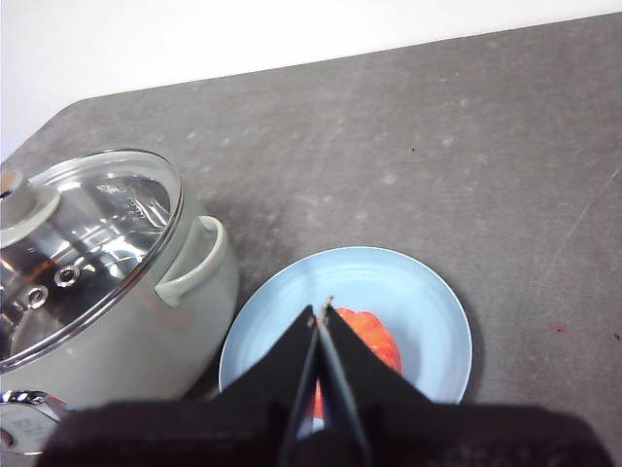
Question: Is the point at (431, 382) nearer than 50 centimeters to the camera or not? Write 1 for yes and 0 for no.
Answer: 1

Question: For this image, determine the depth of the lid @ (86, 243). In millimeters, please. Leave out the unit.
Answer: 455

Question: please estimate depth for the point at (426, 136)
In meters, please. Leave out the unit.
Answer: 0.544

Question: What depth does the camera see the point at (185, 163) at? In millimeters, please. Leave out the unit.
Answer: 659

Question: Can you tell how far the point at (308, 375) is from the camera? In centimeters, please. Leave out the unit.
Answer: 9.8

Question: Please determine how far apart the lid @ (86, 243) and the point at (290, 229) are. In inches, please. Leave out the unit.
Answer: 8.3

